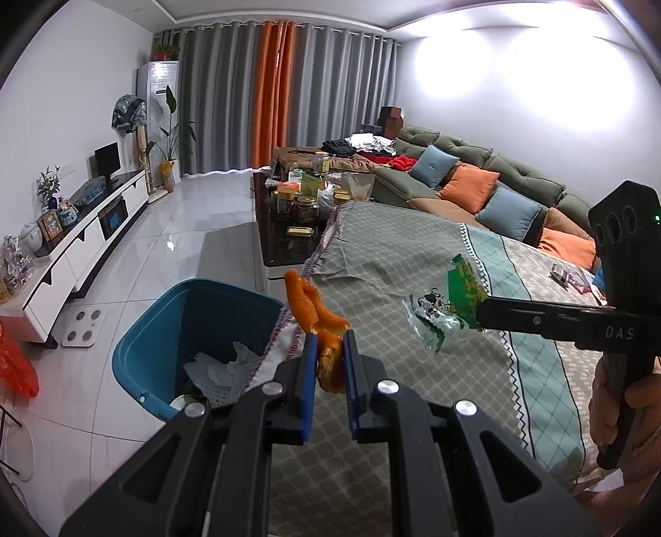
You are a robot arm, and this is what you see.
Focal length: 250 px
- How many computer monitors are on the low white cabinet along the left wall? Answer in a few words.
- Just one monitor.
- Report the depth value at point column 372, row 80. Give it in feet. Roughly is fine.
- about 9 feet
- What's the distance from my viewpoint to the green sofa at column 515, row 176? Give it in feet. Roughly is fine.
- about 5 feet
- How far from the orange peel at column 314, row 308 is the green sofa at column 515, row 176? Give it in feet. Roughly is fine.
- about 7 feet
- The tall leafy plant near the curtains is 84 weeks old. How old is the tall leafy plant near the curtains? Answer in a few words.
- 84 weeks old
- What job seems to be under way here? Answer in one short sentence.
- Trash is being picked up with grippers, apparently to go into a bin.
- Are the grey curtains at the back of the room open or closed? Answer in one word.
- Closed
- Depth of the blue bin at column 165, row 313 from the viewer? Give it in feet. Roughly is fine.
- about 1 foot
